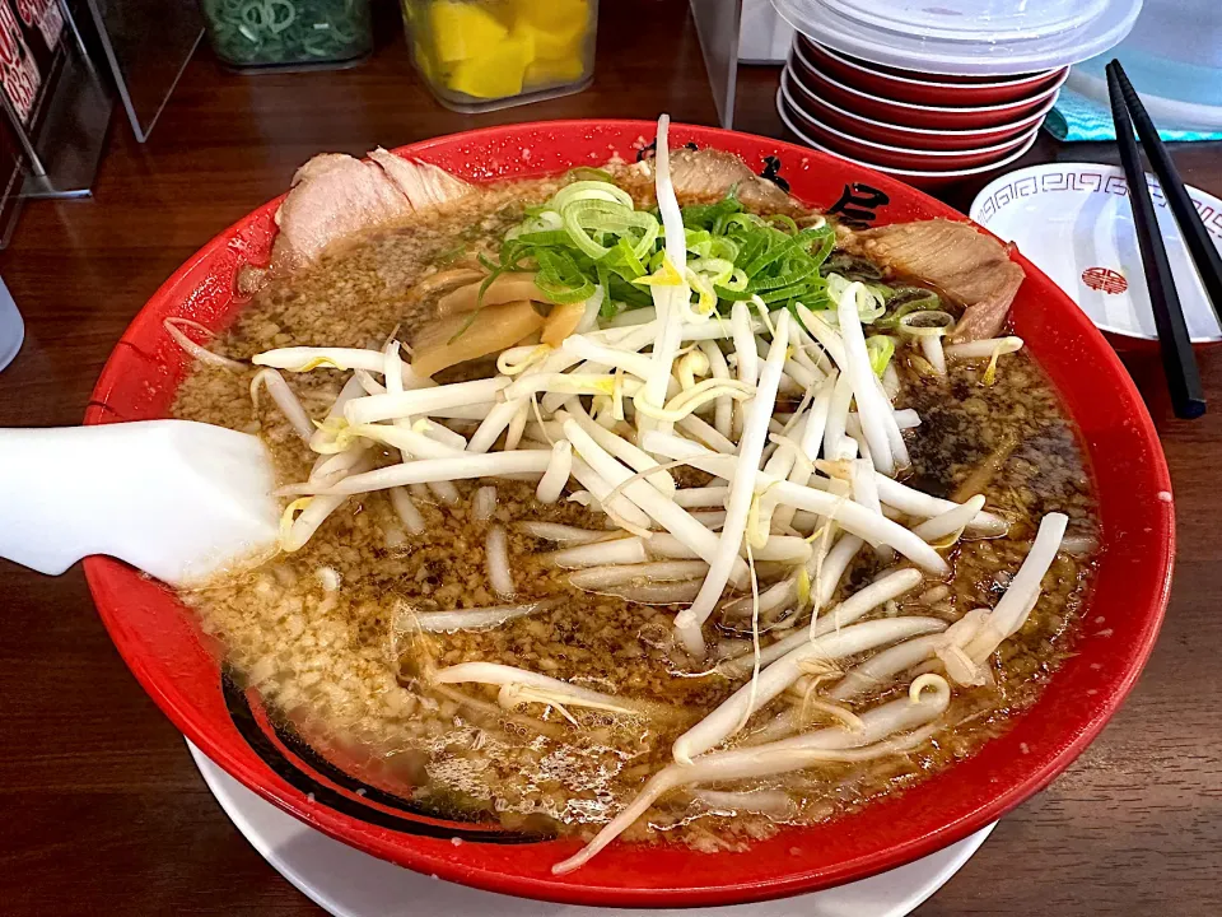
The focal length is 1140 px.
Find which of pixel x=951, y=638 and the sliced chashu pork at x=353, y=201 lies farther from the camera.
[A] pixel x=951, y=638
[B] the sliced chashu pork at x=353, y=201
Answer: B
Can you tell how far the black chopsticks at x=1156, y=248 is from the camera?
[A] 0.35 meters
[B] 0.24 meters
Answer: A
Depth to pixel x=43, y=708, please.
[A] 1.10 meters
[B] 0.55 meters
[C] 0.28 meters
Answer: C
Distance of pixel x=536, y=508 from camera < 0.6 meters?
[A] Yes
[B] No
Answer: A
